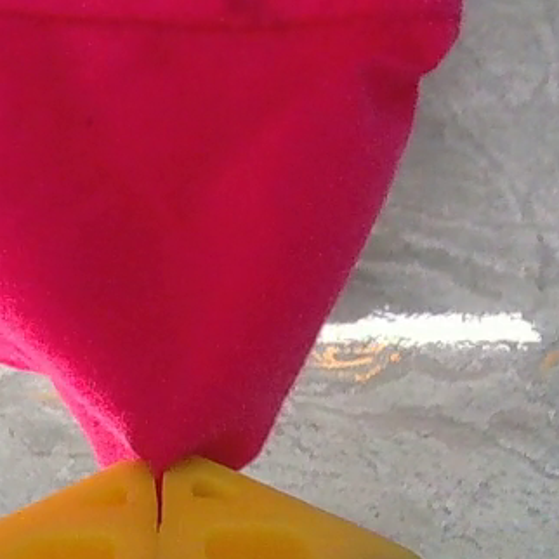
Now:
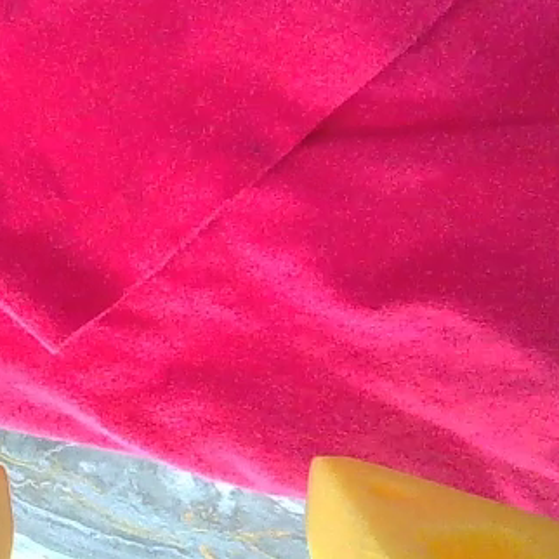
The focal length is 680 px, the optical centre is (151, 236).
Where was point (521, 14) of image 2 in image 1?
out of view
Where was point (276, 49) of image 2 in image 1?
out of view
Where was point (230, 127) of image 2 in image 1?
out of view
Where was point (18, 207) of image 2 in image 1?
out of view
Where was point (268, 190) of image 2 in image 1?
out of view
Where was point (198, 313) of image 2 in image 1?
out of view
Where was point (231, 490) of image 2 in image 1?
out of view
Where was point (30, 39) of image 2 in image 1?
out of view
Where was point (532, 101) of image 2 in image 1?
out of view
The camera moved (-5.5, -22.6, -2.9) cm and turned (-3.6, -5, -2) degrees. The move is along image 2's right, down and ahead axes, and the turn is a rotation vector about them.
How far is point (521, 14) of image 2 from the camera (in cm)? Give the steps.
In image 1: out of view, so can't triangulate
Depth by eye ≈ 12.7 cm
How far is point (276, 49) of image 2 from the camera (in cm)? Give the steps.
In image 1: out of view, so can't triangulate
Depth by eye ≈ 14.6 cm
